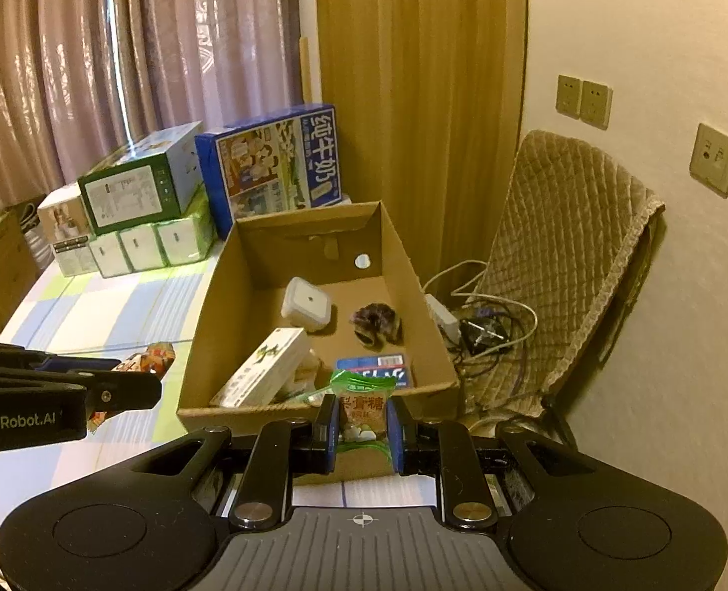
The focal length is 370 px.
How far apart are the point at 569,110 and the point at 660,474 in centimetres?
77.3

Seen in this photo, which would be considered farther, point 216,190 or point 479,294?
point 479,294

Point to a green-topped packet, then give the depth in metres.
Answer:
[363, 404], 0.135 metres

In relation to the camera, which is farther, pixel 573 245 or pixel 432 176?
pixel 432 176

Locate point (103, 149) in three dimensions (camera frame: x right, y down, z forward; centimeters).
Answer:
(-118.7, -69.3, 131.4)

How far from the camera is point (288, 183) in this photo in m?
0.715

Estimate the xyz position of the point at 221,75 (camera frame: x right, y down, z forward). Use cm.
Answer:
(-58.6, -92.5, 128.4)

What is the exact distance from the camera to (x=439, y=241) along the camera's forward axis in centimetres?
102.8

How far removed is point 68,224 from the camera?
59.1cm

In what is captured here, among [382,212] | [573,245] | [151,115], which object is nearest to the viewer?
[382,212]

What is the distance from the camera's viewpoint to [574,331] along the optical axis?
2.116ft

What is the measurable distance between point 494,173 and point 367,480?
860 millimetres

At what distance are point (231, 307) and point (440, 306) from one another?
590mm

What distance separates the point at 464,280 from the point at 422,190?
12.30 inches

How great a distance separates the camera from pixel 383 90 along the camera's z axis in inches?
29.64

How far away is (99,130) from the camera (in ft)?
4.131

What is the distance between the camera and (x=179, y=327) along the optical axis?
20.61 inches

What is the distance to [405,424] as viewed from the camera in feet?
0.345
